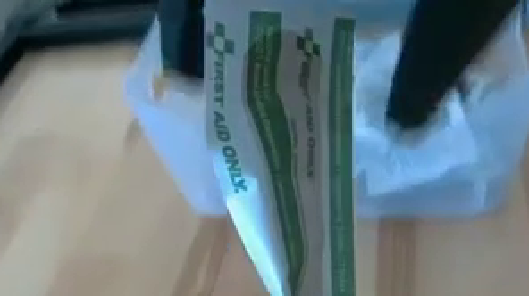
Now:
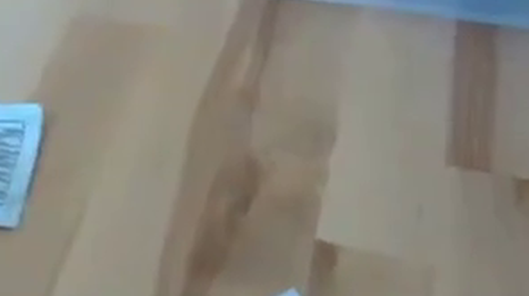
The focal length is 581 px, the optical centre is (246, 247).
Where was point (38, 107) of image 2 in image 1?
out of view
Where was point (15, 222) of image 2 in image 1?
out of view
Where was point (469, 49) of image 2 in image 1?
[390, 240]
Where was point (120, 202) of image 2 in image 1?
out of view
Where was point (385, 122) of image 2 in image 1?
out of view
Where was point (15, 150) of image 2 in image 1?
out of view
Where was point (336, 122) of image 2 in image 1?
out of view
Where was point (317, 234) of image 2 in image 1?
out of view
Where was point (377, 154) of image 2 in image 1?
out of view
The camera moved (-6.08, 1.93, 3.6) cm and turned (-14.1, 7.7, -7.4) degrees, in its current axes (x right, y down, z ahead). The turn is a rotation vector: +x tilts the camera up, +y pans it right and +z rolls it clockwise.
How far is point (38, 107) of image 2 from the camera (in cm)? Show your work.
In image 1: out of view, so can't triangulate
Depth by eye ≈ 24.3 cm
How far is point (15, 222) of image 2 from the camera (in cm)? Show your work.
In image 1: out of view, so can't triangulate
Depth by eye ≈ 21.9 cm
